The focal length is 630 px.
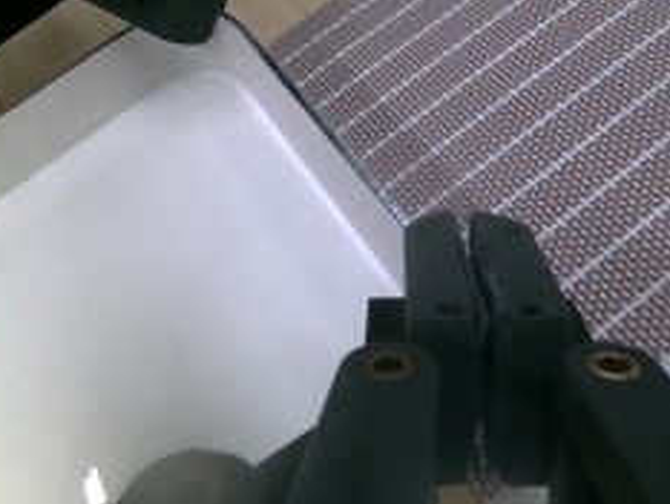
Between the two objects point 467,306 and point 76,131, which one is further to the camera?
point 76,131

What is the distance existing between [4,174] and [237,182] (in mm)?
82

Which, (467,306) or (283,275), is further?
(283,275)

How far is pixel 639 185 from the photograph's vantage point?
13.8 cm

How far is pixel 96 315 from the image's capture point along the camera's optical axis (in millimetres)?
179

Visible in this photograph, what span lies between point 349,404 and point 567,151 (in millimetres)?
109

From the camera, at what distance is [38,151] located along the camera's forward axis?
212 mm

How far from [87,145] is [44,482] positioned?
10.5 cm

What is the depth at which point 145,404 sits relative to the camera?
0.525ft

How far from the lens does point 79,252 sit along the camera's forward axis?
19.2 centimetres

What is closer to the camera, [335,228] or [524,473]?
[524,473]

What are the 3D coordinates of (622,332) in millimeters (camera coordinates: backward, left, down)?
(-125, -60, 17)

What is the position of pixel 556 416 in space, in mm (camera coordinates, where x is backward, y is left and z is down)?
(-74, -27, 20)

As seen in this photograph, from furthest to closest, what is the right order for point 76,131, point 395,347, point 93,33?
point 93,33, point 76,131, point 395,347

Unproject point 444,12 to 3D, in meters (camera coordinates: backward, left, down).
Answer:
(-0.185, -0.034, -0.073)

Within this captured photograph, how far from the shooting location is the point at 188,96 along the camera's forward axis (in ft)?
0.684

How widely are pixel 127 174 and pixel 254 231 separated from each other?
0.053 m

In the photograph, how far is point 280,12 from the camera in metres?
0.214

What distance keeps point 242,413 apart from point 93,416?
0.150ft

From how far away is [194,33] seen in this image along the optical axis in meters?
0.174

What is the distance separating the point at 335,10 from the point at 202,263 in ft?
0.310

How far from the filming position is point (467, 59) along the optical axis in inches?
6.85

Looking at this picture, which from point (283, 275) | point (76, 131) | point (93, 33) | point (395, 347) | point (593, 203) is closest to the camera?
point (395, 347)
